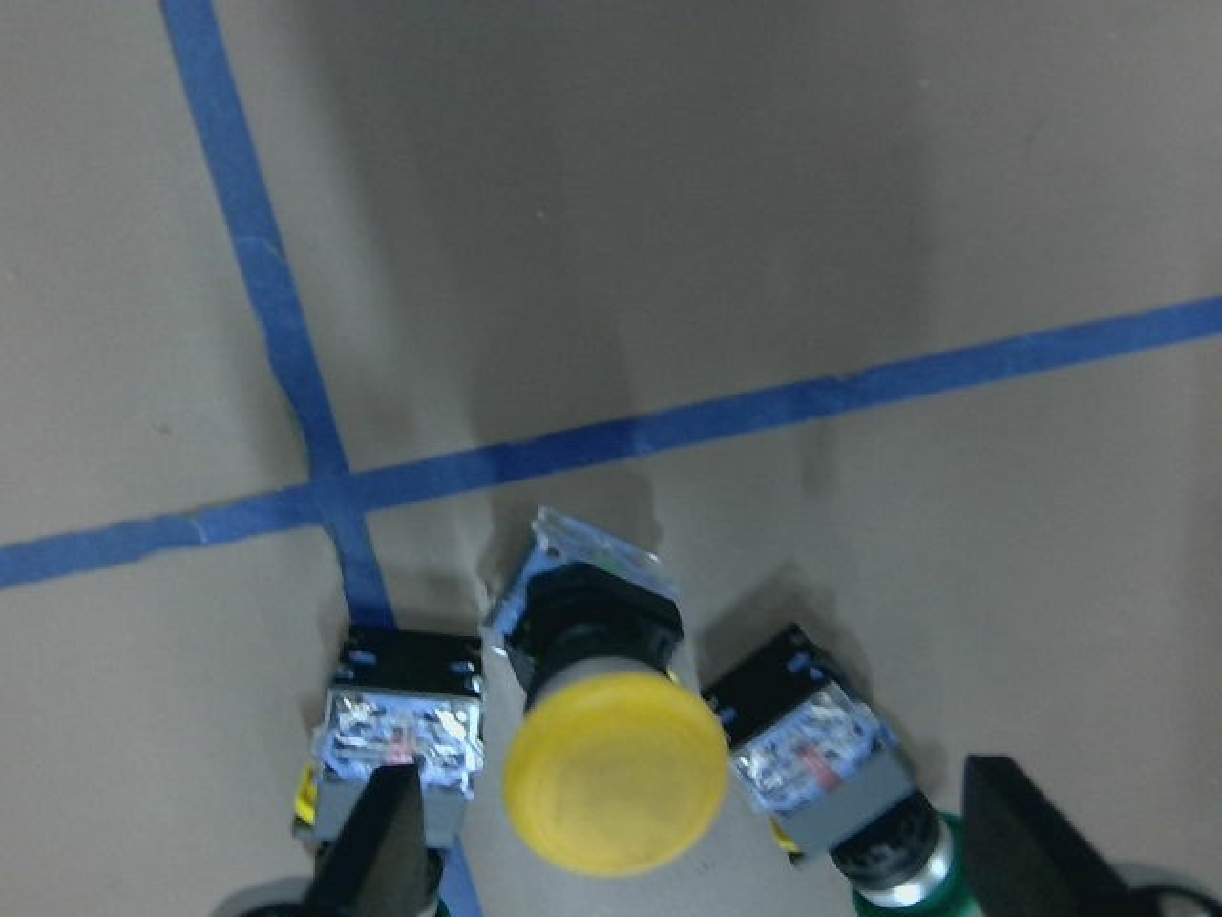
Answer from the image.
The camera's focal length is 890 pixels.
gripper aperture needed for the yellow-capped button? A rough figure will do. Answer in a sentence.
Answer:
The yellow-capped button measures 37 millimeters across.
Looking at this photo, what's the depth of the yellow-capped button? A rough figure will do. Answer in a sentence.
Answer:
As far as I can tell, the yellow-capped button is 144 millimeters from the camera.
